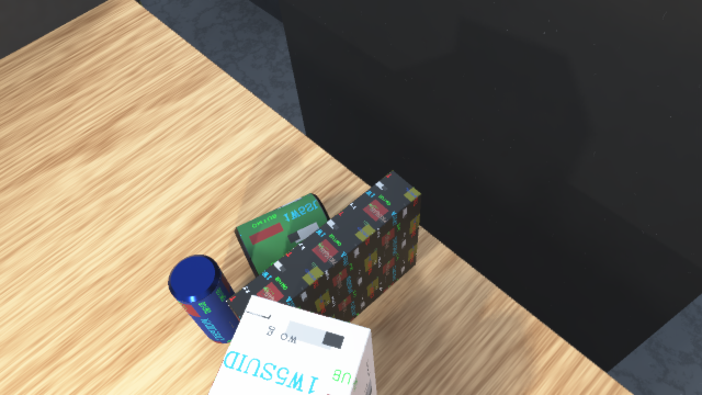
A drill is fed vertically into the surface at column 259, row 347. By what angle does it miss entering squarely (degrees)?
0

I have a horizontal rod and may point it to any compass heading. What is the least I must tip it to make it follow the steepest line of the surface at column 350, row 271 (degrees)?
90

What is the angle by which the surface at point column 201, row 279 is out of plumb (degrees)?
90

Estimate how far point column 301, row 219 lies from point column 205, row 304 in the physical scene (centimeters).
15.5

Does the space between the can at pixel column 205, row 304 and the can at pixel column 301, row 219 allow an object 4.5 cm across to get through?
No.

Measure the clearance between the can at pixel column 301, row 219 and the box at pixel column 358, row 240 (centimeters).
3.6

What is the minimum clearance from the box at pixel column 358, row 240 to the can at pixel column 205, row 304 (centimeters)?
3.4

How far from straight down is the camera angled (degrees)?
34

